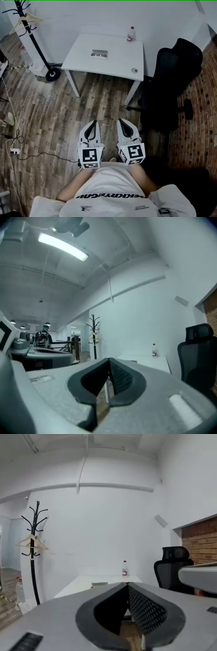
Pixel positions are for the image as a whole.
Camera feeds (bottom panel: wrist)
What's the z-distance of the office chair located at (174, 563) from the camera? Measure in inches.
~32 inches
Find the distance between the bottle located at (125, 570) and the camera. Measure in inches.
~45 inches
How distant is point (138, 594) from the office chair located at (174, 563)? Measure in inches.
~40 inches
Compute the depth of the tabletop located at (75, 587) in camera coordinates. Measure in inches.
~35 inches
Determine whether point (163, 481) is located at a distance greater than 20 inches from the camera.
yep
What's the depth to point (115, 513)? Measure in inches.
~52 inches
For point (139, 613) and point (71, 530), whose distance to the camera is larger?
point (71, 530)
